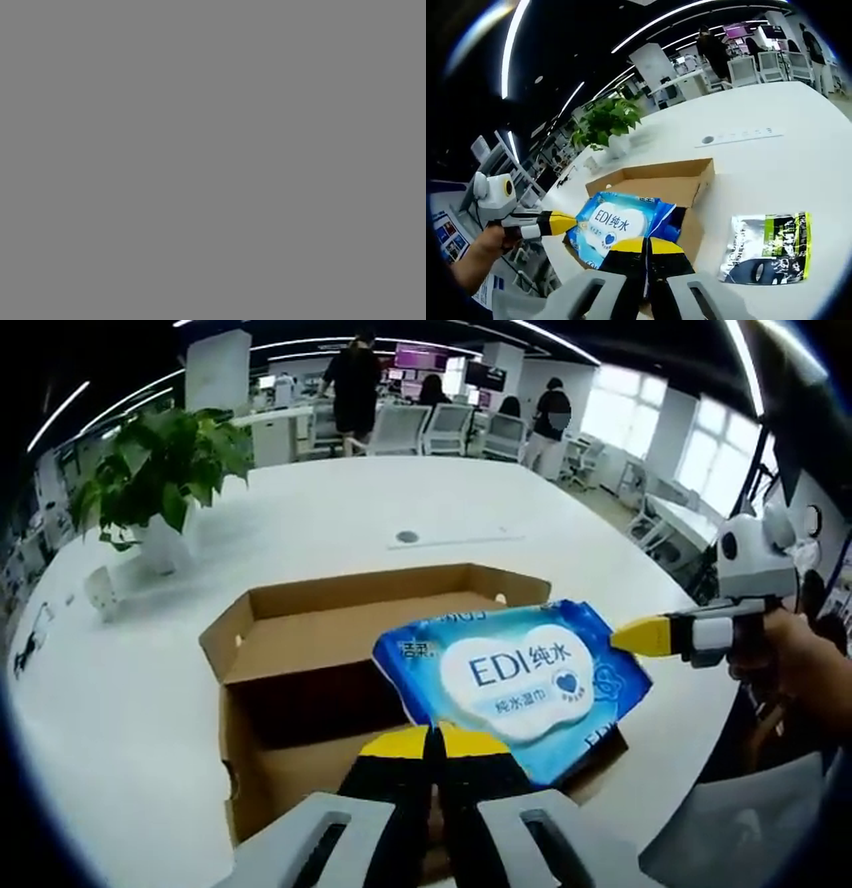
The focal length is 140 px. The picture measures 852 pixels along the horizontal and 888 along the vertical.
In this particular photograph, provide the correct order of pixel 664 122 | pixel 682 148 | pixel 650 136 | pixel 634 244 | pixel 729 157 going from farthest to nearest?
pixel 664 122 → pixel 650 136 → pixel 682 148 → pixel 729 157 → pixel 634 244

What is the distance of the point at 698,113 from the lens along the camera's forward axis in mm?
624

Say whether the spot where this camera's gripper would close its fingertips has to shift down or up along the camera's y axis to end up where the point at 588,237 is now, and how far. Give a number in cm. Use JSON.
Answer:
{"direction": "down", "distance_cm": 3.7}

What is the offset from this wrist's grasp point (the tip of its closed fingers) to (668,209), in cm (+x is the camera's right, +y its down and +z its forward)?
(1.2, -1.6, 1.2)

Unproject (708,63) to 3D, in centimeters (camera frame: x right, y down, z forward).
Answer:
(120.0, -209.0, 192.8)

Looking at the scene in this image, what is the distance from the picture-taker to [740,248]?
0.526 feet

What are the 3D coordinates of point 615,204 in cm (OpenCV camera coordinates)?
(-4.3, 4.8, 19.6)

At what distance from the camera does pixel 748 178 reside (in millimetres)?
242

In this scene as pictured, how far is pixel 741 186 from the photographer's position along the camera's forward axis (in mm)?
241

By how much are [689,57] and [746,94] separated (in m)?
5.249

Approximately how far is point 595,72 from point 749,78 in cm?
521.4

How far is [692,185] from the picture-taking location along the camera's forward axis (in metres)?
0.291

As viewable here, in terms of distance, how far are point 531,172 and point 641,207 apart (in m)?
6.500

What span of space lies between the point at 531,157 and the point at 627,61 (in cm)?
570.7

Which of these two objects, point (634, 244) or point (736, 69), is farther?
point (736, 69)

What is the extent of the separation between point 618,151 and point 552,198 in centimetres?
77.5

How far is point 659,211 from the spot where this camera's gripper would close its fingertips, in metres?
0.020

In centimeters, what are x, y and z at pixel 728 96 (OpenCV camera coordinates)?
(45.1, -40.8, 60.1)

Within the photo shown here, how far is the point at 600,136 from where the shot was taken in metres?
0.559

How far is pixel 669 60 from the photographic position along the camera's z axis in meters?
4.206

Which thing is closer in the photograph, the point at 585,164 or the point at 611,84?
the point at 585,164

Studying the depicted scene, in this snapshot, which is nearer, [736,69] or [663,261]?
[663,261]

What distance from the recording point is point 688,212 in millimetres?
175

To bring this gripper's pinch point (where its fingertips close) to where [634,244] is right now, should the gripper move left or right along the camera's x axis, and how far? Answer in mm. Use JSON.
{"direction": "left", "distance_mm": 19}

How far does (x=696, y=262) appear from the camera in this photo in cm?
18.8

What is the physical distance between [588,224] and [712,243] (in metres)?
0.204

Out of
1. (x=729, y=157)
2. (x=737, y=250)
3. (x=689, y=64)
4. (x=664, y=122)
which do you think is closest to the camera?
(x=737, y=250)
